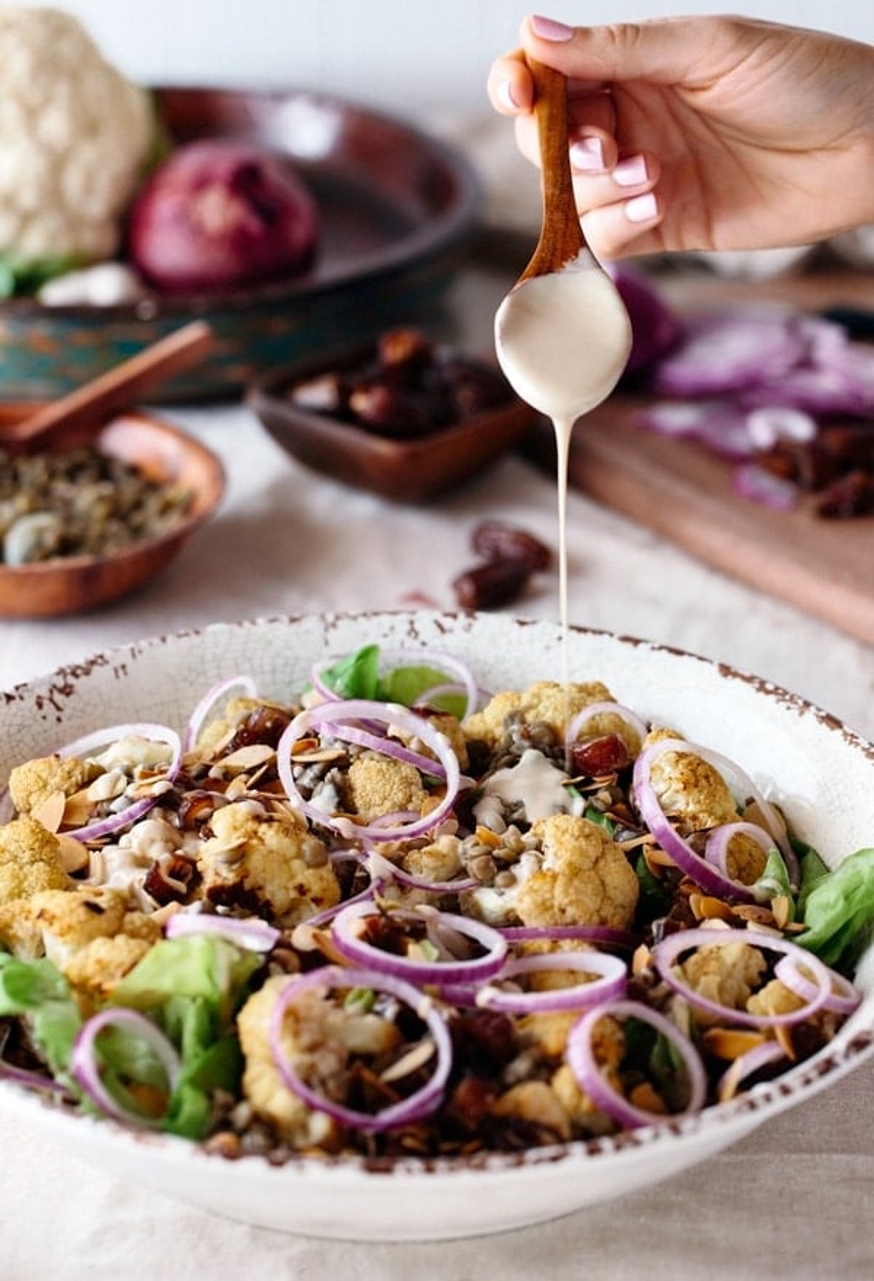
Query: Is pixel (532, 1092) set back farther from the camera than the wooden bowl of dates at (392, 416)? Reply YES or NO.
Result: NO
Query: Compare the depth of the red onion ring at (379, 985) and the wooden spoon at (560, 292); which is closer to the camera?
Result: The red onion ring
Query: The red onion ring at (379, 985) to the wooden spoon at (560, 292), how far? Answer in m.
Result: About 0.255 m
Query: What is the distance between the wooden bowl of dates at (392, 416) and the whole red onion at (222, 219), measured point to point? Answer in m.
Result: About 0.184 m
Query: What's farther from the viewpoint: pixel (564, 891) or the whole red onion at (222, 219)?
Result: The whole red onion at (222, 219)
